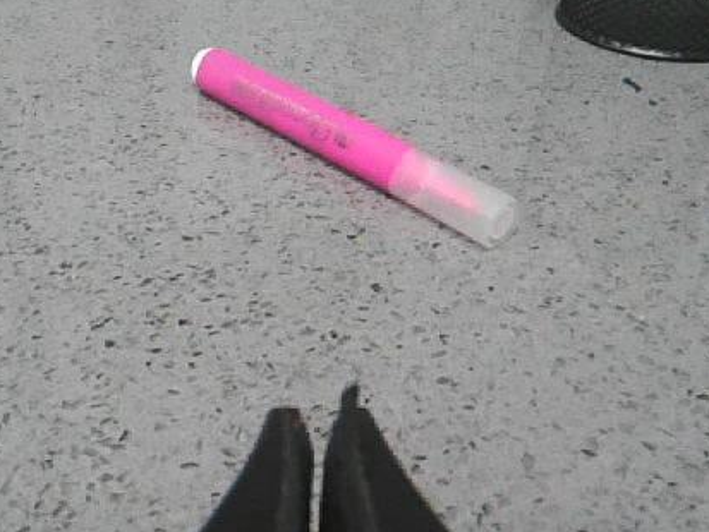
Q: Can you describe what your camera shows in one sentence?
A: A pink marker with a translucent cap lies on a speckled grey surface, with the base of a black mesh object at the top right and dark gripper fingers at the bottom.
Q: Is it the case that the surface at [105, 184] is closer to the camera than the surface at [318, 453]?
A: No.
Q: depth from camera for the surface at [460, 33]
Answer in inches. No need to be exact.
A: Roughly 14 in.
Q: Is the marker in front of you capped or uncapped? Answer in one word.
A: Capped
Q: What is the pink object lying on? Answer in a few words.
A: A speckled grey surface
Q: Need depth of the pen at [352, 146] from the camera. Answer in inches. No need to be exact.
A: Roughly 10 in.
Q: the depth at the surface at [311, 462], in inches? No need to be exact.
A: Roughly 4 in.
